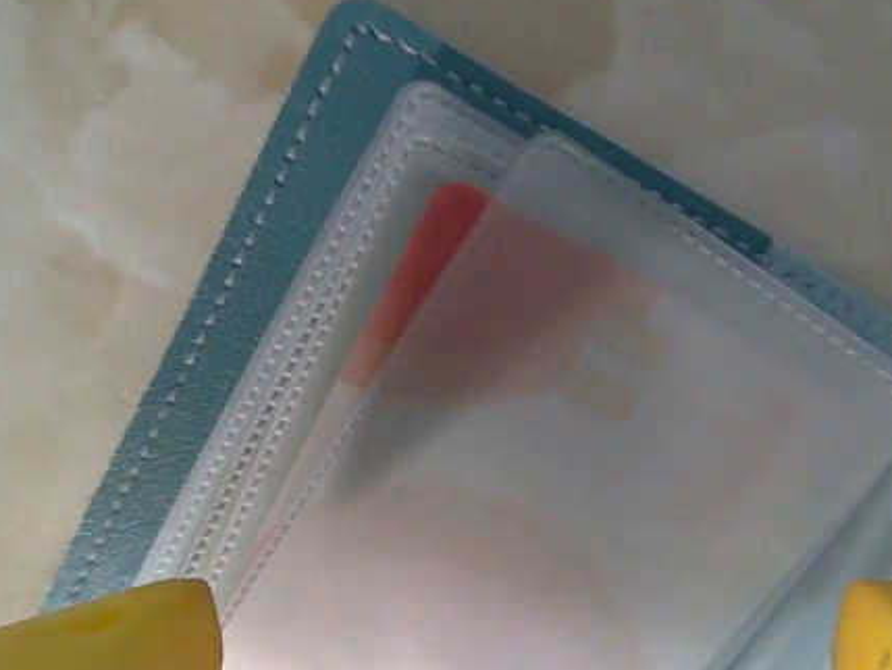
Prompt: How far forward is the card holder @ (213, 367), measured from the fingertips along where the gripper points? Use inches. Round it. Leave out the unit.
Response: 1

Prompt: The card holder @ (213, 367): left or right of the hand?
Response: left

